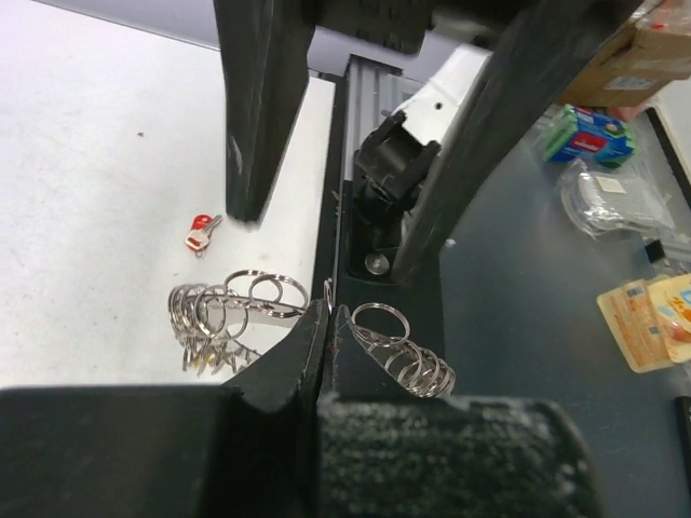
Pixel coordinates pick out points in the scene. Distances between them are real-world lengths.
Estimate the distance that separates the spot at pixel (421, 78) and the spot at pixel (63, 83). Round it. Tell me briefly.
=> roughly 21 inches
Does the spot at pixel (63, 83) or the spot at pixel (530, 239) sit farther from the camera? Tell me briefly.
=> The spot at pixel (530, 239), by depth.
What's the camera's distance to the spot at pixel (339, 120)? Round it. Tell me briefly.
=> About 25 inches.
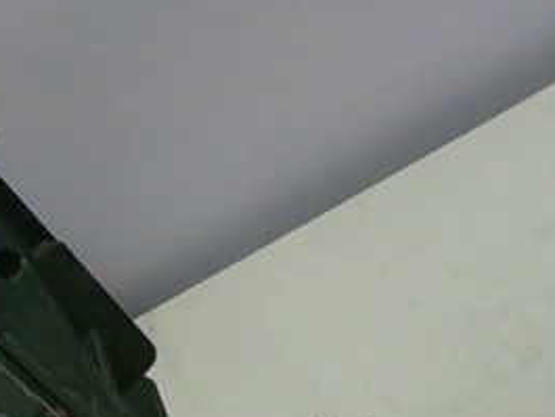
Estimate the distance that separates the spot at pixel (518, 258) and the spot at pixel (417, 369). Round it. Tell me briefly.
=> roughly 5 inches
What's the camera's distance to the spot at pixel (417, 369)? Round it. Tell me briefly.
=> About 24 inches.
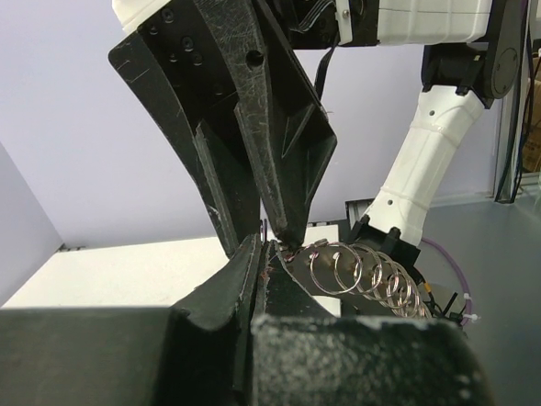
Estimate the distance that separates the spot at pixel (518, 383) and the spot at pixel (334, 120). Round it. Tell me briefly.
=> roughly 20 inches
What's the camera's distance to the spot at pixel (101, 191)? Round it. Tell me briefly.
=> About 34 inches.
